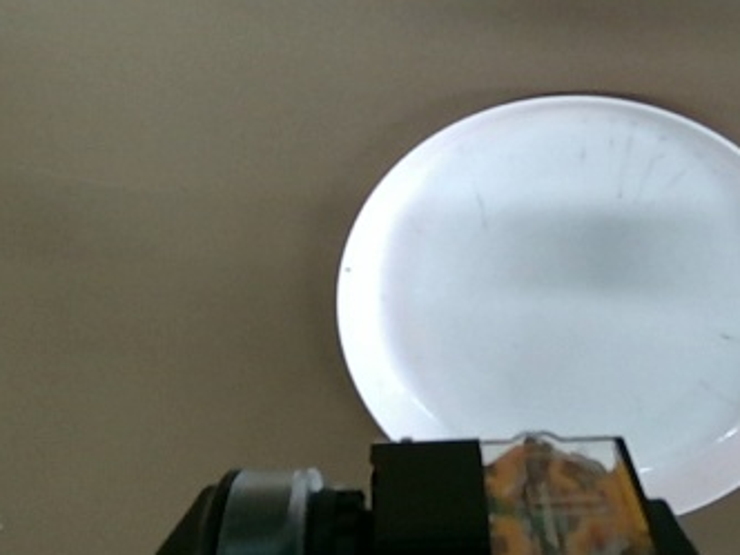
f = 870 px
<question>Need to know if the surface at (90, 239) is further from the camera than the surface at (406, 219).
(a) Yes (b) No</question>
<answer>a</answer>
<question>Could you figure out which of the surface at (96, 473) and the surface at (654, 195) is farther away?
(a) the surface at (654, 195) (b) the surface at (96, 473)</question>
<answer>b</answer>
<question>what is distance of the surface at (74, 195) to the camera
(a) 0.197 metres (b) 0.374 metres (c) 0.104 metres (d) 0.709 metres</question>
<answer>b</answer>
<question>Is it more than 0.27 metres from the camera to the surface at (183, 431)?
(a) No (b) Yes</question>
<answer>b</answer>
<question>camera to the surface at (458, 413) distance pls
(a) 0.365 metres (b) 0.725 metres</question>
<answer>a</answer>
<question>How far is it from the surface at (74, 195) over to the surface at (96, 473)?
(a) 0.043 metres (b) 0.080 metres (c) 0.146 metres</question>
<answer>c</answer>
